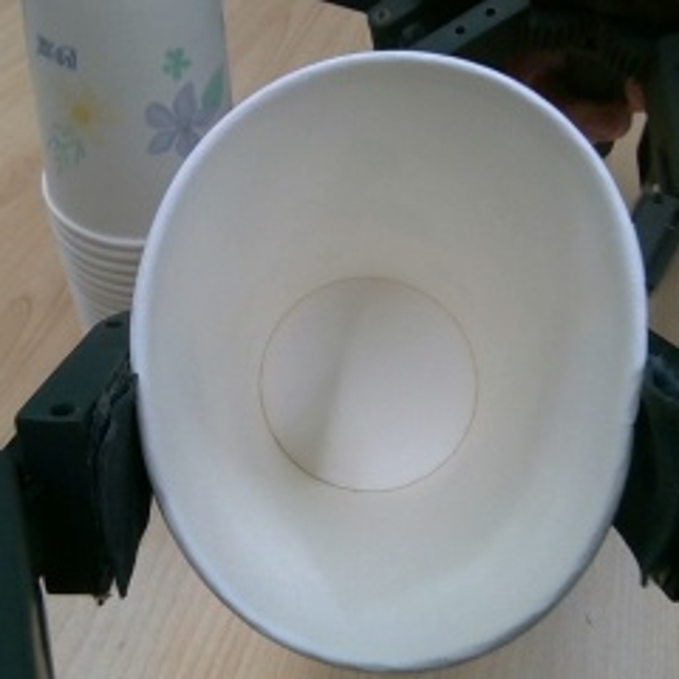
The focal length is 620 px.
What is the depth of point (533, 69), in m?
0.21
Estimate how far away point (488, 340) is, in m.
0.12
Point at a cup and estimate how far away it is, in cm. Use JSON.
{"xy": [380, 372], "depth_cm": 13.6}
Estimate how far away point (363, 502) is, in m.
0.12
